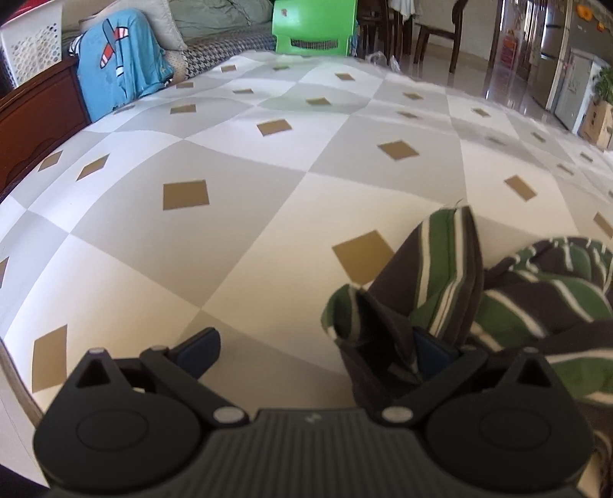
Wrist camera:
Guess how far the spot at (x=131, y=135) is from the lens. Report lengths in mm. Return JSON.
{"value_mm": 316}
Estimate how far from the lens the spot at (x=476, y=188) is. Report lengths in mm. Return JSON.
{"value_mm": 276}
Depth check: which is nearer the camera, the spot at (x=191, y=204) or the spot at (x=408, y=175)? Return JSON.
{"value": "spot at (x=191, y=204)"}
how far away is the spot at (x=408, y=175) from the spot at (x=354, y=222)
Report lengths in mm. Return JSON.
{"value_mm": 104}
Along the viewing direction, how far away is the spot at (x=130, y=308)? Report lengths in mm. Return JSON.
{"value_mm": 156}
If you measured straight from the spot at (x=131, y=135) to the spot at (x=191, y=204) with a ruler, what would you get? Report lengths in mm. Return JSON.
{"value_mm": 218}
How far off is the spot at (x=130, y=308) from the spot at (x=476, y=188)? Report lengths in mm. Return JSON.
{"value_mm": 345}
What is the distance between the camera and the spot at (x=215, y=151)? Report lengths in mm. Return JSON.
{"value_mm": 301}
